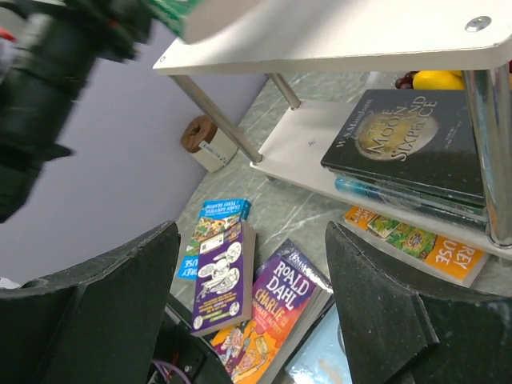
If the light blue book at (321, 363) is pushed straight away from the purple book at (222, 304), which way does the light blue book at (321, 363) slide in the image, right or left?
right
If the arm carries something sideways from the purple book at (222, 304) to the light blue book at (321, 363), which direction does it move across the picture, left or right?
right
